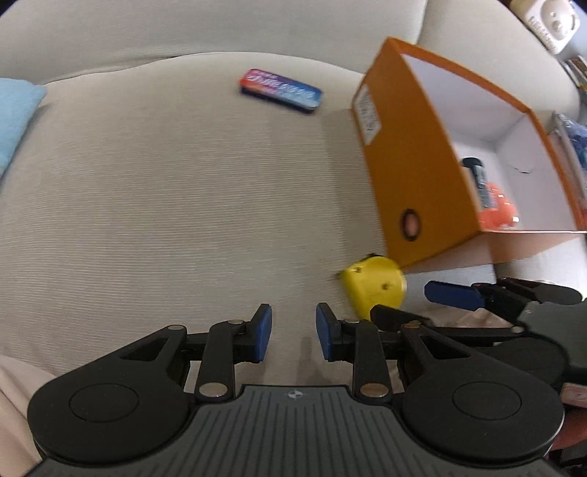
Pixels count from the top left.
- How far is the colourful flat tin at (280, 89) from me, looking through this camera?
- About 267 mm.
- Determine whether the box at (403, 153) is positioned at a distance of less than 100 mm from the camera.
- Nope.
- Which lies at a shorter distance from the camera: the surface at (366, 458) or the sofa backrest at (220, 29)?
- The surface at (366, 458).
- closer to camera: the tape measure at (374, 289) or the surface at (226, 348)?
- The surface at (226, 348).
